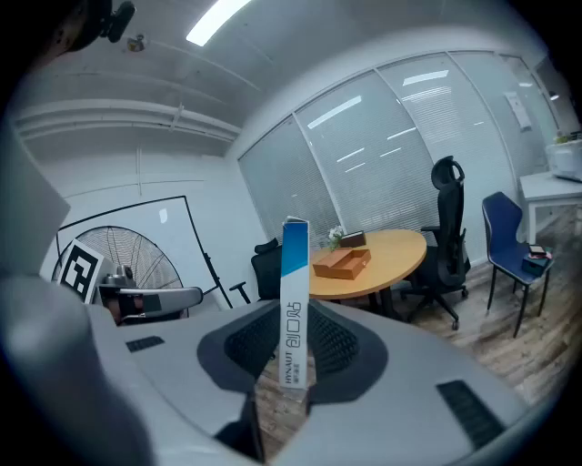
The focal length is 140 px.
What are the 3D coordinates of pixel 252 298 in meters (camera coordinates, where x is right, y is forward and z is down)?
(-0.536, 1.647, 0.856)

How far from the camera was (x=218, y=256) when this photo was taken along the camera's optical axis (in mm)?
1516

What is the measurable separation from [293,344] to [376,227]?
1462 mm

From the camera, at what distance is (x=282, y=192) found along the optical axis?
169.6cm

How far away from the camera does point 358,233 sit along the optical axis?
1040 mm

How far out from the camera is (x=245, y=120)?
163.9 cm

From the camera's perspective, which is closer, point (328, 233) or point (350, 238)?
point (350, 238)

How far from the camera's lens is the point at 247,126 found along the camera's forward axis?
165.6cm

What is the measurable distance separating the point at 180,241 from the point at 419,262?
1.576 metres

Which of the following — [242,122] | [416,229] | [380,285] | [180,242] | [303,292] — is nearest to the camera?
[303,292]

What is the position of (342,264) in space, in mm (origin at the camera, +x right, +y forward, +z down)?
(281, 761, 182)

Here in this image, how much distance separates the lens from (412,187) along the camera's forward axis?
3.371 ft

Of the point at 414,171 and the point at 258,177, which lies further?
the point at 258,177

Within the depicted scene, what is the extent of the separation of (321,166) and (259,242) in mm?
1322

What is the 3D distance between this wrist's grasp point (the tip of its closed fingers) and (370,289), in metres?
0.530

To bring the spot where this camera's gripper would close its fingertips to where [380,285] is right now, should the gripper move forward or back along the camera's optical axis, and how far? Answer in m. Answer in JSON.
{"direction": "forward", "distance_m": 0.376}

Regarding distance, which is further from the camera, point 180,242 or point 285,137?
point 285,137

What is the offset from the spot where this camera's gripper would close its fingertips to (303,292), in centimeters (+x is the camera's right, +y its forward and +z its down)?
(1.5, 0.0, -0.5)

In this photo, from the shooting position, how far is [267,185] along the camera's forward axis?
1.769 m

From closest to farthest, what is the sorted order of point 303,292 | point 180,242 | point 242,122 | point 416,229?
point 303,292 < point 180,242 < point 416,229 < point 242,122

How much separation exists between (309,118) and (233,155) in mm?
1279

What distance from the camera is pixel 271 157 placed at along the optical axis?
5.390ft

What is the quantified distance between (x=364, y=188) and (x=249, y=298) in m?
1.842

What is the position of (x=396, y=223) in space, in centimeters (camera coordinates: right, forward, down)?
(101.0, 117.9, -9.4)

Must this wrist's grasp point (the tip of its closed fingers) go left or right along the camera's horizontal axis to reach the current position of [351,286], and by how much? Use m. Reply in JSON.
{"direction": "right", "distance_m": 0.263}

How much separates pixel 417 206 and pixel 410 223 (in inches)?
7.16

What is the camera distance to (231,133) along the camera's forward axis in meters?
1.700
